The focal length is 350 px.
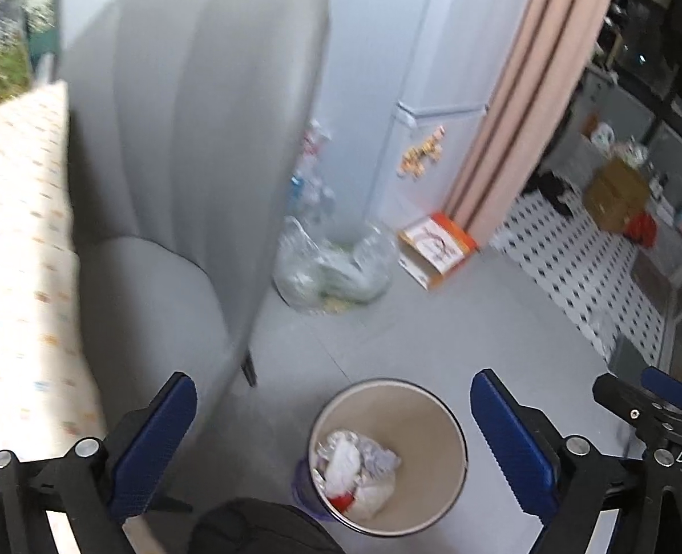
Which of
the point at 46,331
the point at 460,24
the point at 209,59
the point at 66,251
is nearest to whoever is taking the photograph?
the point at 46,331

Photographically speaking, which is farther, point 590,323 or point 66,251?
point 590,323

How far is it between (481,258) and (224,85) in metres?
1.268

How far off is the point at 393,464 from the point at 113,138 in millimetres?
784

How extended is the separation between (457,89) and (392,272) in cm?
54.6

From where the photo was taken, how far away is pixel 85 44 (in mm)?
343

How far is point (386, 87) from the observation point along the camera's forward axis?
2.612 ft

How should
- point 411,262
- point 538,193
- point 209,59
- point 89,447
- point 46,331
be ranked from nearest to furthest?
point 89,447, point 46,331, point 209,59, point 411,262, point 538,193

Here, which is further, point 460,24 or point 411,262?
point 411,262

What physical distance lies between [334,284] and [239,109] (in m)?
0.678

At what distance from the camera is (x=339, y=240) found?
3.309 feet

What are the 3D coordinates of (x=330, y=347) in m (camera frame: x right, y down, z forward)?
(-0.029, 0.203, 1.003)

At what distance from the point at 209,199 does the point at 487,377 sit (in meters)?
0.438

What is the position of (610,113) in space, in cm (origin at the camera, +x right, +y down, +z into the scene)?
(200.5, -119.8, 180.4)

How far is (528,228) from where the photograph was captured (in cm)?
163.0

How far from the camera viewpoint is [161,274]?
527 millimetres

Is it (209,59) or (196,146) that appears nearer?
(209,59)

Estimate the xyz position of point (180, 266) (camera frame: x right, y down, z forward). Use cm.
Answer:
(-26.8, -1.8, 54.4)

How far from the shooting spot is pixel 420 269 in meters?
1.208

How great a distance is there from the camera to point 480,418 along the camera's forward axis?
0.103 meters

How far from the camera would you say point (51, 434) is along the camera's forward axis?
11.4 centimetres

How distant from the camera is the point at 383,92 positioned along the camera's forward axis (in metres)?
0.808

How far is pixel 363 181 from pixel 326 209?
6.60 inches
